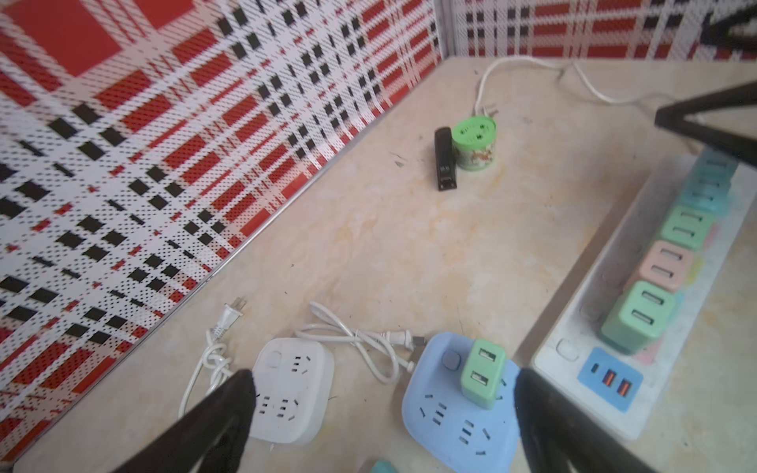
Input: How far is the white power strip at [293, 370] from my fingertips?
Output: Around 25.8 cm, I'd say.
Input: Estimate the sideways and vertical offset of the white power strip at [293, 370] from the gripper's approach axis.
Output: Move 10.3 cm left and 18.3 cm down.
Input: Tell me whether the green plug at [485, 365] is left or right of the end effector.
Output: Hmm, right.
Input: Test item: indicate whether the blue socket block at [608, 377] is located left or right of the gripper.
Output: Looks like right.
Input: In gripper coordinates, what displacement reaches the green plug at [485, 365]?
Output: Go 8.1 cm right, 9.3 cm down and 8.1 cm forward.
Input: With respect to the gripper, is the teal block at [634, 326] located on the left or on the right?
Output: The teal block at [634, 326]? right.
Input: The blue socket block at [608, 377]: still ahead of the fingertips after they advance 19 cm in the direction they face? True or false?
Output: False.
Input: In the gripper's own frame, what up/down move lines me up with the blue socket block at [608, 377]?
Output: Shift 10.8 cm down.
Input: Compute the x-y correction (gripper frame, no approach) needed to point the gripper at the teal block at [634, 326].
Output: To line the gripper up with the teal block at [634, 326] in its own frame, it should move 18.4 cm right and 5.5 cm down.
